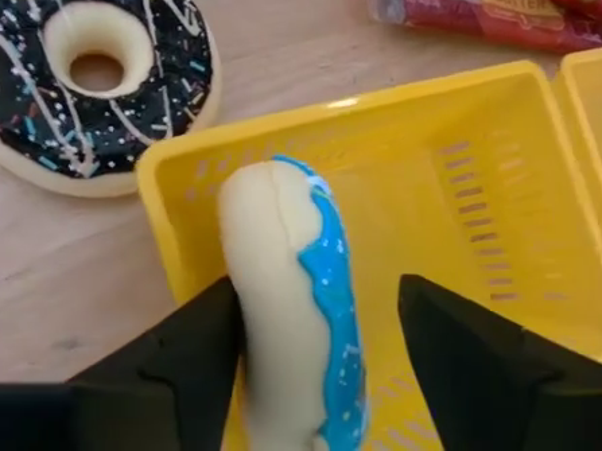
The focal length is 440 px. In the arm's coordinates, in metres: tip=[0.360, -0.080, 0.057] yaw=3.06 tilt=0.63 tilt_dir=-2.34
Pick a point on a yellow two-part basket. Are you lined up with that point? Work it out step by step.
Yellow two-part basket: pixel (490, 197)
Spot straight below the gripper: (318, 289)
Error right in the picture ≈ 0.104 m
Error up in the picture ≈ 0.035 m
Picture right, in the arm's axes = (cos(yaw), sin(yaw)) = (cos(3.06), sin(3.06)) = (-0.997, 0.082)
Picture up, in the arm's axes = (-sin(yaw), cos(yaw)) = (-0.082, -0.997)
Move = error right · picture right + error up · picture up = 0.104 · (-0.997, 0.082) + 0.035 · (-0.082, -0.997) = (-0.107, -0.026) m
New position = tip + move = (0.360, -0.080) + (-0.107, -0.026) = (0.253, -0.106) m
Length of the move = √((-0.107)² + (-0.026)²) = 0.110 m
Lined up (within 0.02 m)? 0.110 ≥ 0.02, so no
